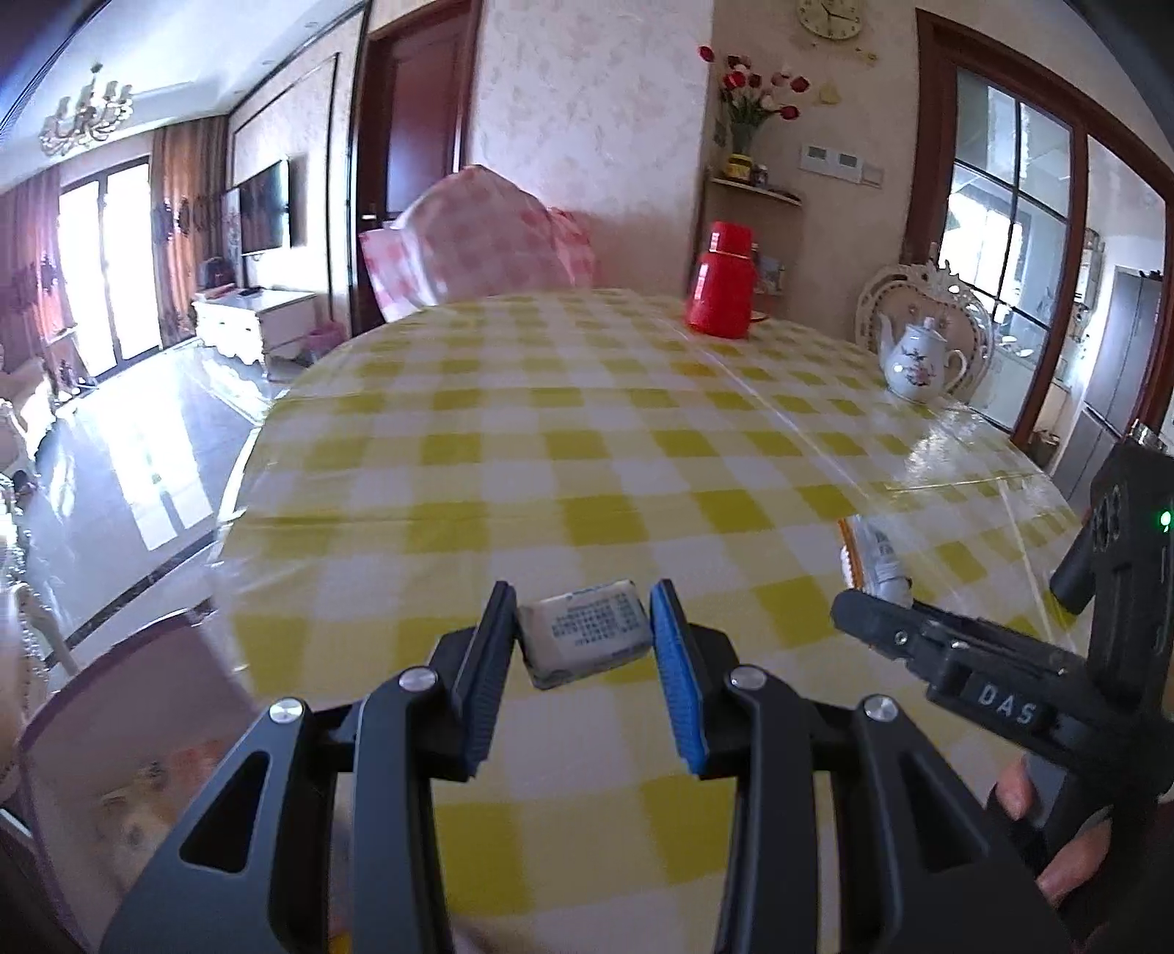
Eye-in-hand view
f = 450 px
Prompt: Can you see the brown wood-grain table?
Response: No

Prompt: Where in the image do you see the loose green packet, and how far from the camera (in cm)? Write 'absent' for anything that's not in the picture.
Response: absent

